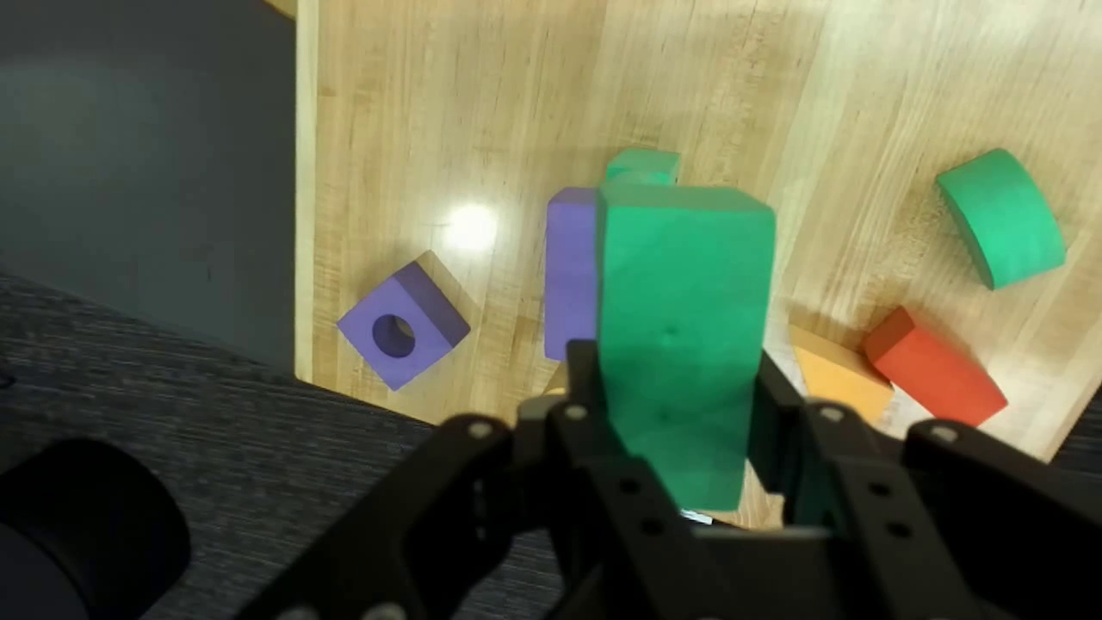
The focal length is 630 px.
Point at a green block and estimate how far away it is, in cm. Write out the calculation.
Pixel: (684, 275)
Edges: (598, 342), (762, 350)
Size in pixels = √((762 − 598)² + (350 − 342)²) = 164 px
Actual size ≈ 3.8 cm
Depth = focal length × actual size ÷ size in pixels = 630 × 3.8 ÷ 164 = 14.6 cm
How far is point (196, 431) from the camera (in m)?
2.19
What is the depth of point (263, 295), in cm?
187.9
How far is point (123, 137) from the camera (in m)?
1.81
